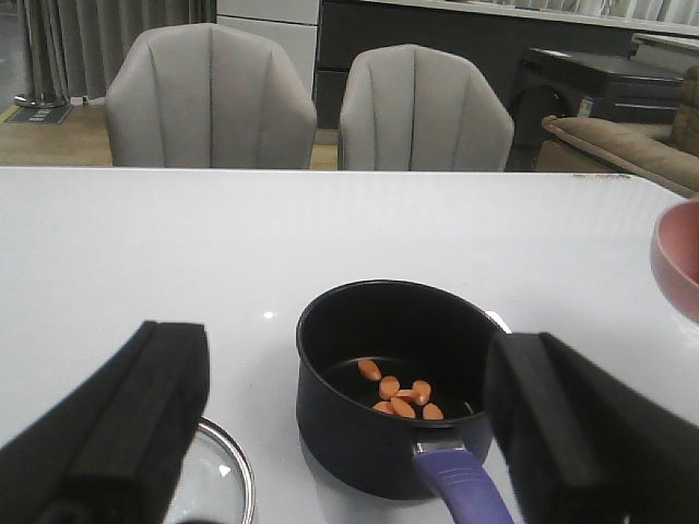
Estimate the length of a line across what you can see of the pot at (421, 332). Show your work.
Physical size ≈ 17.2 cm
Edge pixels: (394, 280), (405, 499)
Size in the image = √((405 − 394)² + (499 − 280)²) = 219 px
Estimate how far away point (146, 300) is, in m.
0.561
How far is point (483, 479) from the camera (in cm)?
30.2
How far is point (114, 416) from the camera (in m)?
0.078
